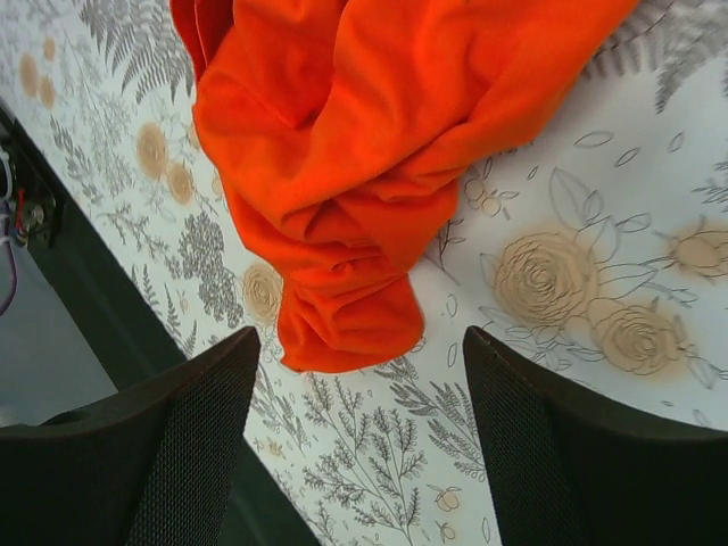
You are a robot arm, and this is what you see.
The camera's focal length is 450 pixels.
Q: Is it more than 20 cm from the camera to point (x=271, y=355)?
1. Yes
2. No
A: 1.
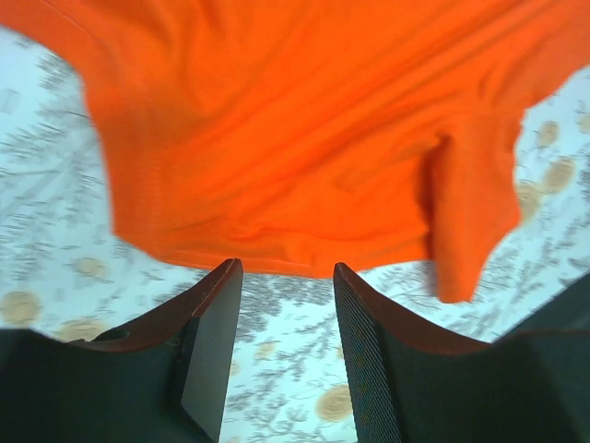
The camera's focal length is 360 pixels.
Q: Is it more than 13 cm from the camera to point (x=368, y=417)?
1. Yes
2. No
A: 2.
